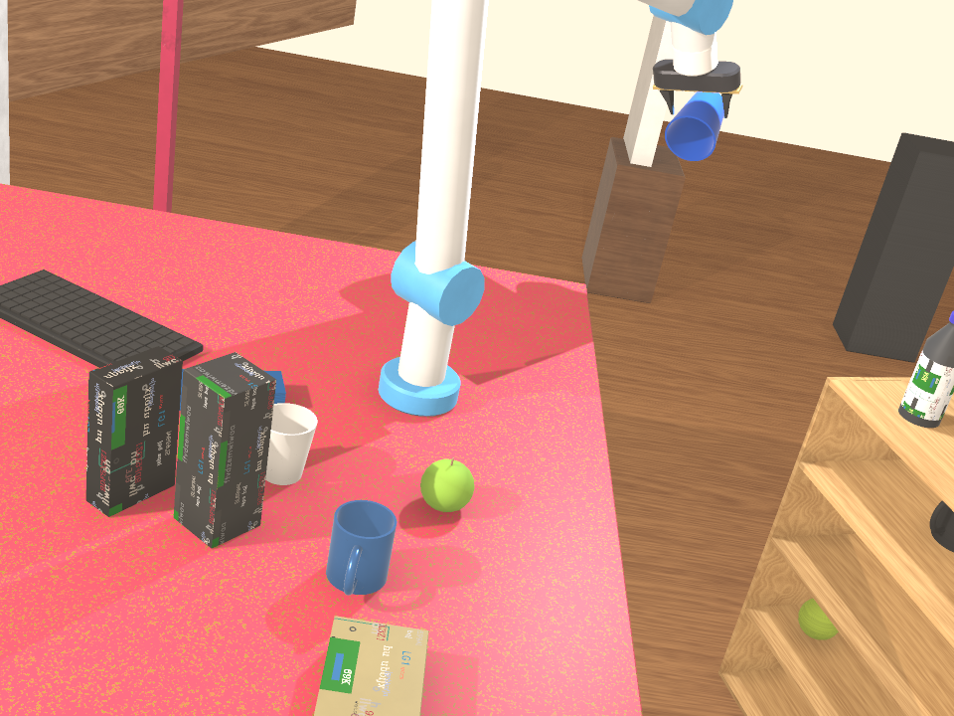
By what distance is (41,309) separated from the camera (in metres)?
1.634

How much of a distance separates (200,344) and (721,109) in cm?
87.2

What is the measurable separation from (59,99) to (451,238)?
3498 mm

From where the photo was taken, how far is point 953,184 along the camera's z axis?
3518 millimetres

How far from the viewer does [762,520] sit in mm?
2871

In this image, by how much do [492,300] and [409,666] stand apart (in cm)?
90.9

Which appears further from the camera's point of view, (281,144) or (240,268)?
(281,144)

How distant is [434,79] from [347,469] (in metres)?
0.481

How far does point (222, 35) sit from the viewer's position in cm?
533.9

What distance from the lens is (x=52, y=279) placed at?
5.619 ft

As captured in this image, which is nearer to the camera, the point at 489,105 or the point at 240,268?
the point at 240,268

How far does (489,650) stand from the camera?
1228 millimetres

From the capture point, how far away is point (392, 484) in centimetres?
145.2

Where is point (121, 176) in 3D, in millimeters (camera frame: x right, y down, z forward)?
(-1190, -608, 3989)

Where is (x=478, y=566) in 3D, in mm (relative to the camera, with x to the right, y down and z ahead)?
(2, 235, 1345)

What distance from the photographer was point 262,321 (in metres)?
1.751

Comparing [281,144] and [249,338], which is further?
[281,144]

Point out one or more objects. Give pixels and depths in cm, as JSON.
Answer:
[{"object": "cup", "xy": [289, 446], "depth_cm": 137.6}, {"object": "box", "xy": [223, 447], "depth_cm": 123.0}]
